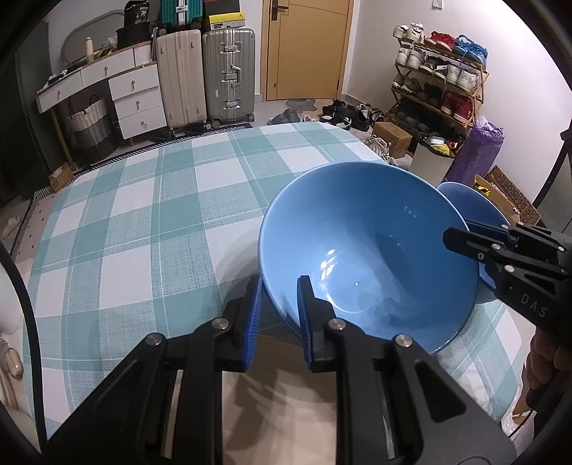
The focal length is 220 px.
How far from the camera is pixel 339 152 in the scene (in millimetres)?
477

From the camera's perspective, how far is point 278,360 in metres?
0.179

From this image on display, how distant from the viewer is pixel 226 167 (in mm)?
410

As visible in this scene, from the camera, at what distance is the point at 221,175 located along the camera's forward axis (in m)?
0.392

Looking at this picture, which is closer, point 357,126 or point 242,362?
point 242,362

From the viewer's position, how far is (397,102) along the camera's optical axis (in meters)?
1.732

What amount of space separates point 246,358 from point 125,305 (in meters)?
0.242

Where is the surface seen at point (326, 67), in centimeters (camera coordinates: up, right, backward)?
(196.8, 59.3, -222.9)

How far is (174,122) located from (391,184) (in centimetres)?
185.3

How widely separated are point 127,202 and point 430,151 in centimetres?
153.1

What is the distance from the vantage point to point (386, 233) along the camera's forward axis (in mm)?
226

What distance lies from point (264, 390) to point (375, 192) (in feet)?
0.755

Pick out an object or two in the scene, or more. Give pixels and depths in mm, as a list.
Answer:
- shoe rack [439, 89]: 1209 mm
- bench [150, 228]: 297 mm
- big blue bowl [368, 250]: 229 mm

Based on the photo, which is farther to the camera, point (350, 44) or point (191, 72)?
point (350, 44)

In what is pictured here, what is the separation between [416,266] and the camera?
0.200 meters

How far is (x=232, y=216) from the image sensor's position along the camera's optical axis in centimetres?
32.3

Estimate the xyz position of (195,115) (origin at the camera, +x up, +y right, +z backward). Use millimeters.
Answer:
(891, -706, -1583)

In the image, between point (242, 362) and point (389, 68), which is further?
point (389, 68)
